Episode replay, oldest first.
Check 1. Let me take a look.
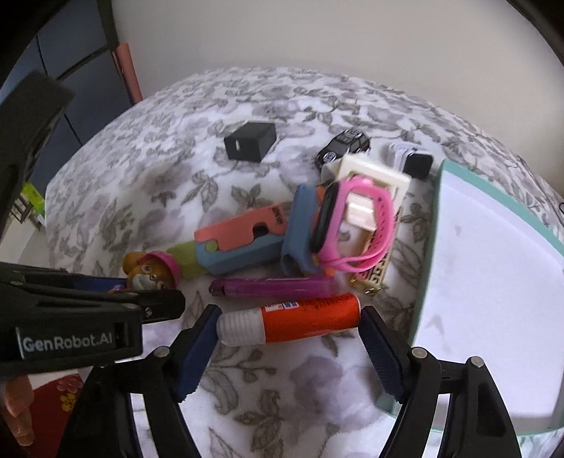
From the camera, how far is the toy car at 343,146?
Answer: That's 20.2 centimetres.
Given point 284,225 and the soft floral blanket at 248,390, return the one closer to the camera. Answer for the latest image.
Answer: Should be the soft floral blanket at 248,390.
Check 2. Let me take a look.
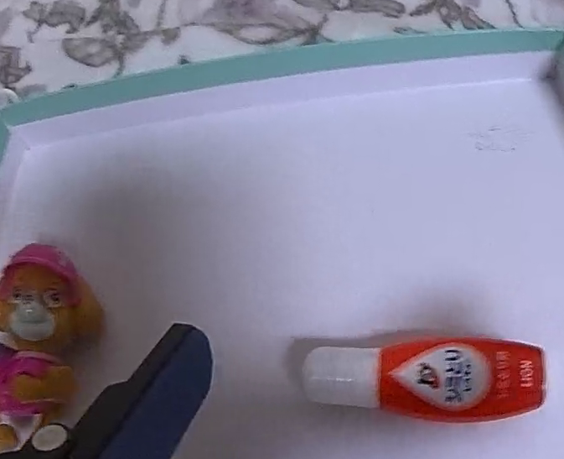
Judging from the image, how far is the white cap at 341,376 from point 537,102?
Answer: The distance is about 15.8 centimetres.
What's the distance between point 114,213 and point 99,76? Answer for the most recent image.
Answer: My estimate is 10.0 centimetres.
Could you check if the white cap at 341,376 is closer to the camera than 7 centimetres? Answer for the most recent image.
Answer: No.
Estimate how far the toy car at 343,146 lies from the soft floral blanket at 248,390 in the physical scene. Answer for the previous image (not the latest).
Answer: They're about 21.9 centimetres apart.
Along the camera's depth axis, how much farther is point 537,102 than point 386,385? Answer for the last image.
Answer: The gap is 6.7 centimetres.
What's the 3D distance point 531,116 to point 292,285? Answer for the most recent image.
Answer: Just about 13.2 centimetres.
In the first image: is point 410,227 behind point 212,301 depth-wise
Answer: Yes.
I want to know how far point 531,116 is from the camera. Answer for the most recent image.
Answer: Maybe 21.1 centimetres.
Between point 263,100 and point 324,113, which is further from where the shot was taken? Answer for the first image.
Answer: Point 263,100, it's more distant.
